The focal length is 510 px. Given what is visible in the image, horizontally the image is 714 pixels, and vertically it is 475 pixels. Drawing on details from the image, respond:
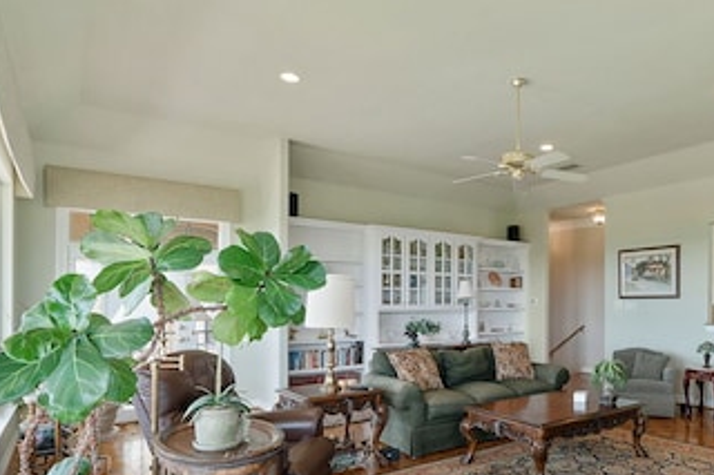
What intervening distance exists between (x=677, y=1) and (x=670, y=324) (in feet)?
13.2

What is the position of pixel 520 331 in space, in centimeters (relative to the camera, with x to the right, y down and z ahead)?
(244, 137, 692)

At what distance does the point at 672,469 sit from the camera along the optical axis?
2.93 meters

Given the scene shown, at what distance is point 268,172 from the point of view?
5451 millimetres

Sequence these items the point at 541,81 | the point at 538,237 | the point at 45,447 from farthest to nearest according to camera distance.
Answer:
the point at 538,237, the point at 45,447, the point at 541,81

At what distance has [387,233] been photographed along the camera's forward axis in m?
6.00

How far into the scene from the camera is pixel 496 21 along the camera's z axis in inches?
115

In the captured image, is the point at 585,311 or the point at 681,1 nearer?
the point at 681,1

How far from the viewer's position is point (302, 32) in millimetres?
3354

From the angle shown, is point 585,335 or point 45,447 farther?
point 585,335

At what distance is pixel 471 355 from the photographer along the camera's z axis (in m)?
4.54

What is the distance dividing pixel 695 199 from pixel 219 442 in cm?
551

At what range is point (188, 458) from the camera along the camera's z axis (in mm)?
1838

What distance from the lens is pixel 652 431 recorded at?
13.0 feet

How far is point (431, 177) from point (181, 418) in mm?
4381

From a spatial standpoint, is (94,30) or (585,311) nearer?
(94,30)

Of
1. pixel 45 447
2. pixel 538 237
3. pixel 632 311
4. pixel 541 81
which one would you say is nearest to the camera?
pixel 541 81

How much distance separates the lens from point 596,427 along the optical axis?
305 cm

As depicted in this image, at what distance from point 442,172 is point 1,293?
4100 mm

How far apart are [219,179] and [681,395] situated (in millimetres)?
5460

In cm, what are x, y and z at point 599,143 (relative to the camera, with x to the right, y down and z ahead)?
(242, -93, 472)

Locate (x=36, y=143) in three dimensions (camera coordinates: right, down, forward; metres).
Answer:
(-2.39, -0.67, 5.05)

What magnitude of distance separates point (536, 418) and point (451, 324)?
11.3 ft
